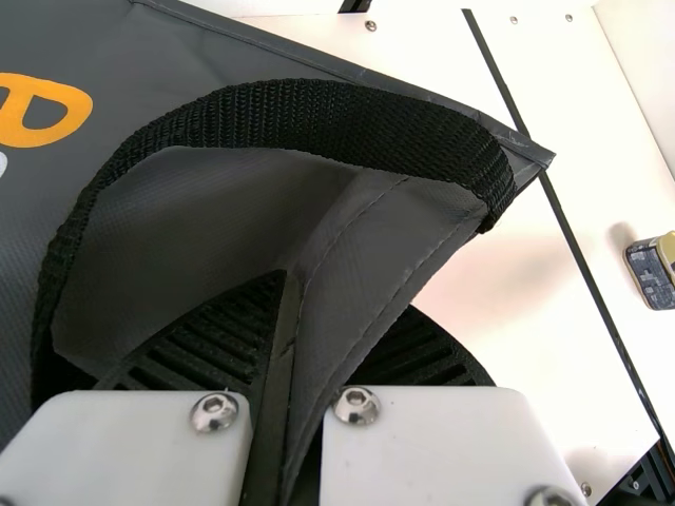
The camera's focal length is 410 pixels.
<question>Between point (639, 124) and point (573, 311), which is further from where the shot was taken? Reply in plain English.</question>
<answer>My answer is point (639, 124).</answer>
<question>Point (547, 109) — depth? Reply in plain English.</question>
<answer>It's roughly 0.564 m from the lens.</answer>
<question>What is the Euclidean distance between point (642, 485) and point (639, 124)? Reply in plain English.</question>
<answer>About 0.523 m apart.</answer>
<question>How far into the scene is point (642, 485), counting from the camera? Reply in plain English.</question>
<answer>Roughly 0.465 m.</answer>
